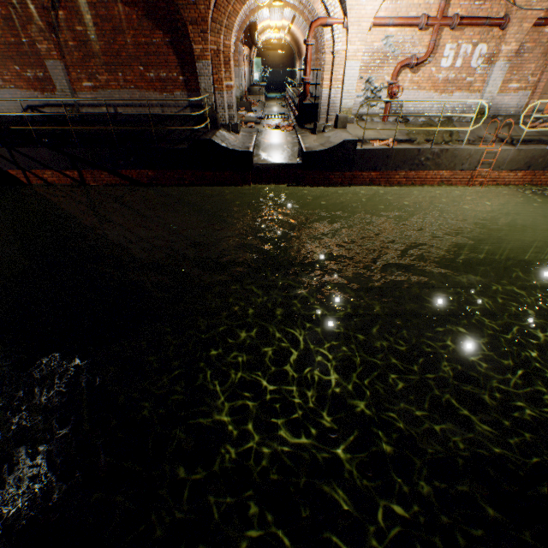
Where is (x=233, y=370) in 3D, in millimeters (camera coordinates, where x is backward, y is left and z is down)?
(-8383, 1244, 2947)

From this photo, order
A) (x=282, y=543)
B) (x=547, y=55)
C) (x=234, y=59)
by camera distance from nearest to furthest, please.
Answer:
(x=282, y=543) → (x=547, y=55) → (x=234, y=59)

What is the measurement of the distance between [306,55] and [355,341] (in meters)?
9.63

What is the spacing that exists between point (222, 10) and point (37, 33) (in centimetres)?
590

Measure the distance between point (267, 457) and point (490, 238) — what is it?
11.3 m

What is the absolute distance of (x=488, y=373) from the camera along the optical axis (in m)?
8.31

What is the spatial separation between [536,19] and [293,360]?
12893 mm

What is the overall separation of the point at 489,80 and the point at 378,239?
6389 mm

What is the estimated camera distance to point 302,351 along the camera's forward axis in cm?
897

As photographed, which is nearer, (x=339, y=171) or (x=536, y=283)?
(x=339, y=171)

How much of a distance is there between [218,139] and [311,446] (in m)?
9.32

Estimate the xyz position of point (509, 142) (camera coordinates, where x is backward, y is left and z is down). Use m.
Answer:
(-9.45, -8.14, -4.53)

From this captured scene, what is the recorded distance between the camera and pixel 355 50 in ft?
29.3

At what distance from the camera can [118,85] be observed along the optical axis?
31.7 ft

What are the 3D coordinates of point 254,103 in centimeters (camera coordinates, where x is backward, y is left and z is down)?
(-1952, 137, -1217)

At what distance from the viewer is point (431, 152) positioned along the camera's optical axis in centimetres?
885

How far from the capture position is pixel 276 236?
1098 centimetres

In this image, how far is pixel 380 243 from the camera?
1095 centimetres

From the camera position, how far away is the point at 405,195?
32.0ft

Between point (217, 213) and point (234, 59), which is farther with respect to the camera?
point (234, 59)

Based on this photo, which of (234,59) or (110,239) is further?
(234,59)

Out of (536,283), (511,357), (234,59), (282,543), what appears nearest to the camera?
(282,543)

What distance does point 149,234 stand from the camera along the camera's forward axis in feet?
35.1
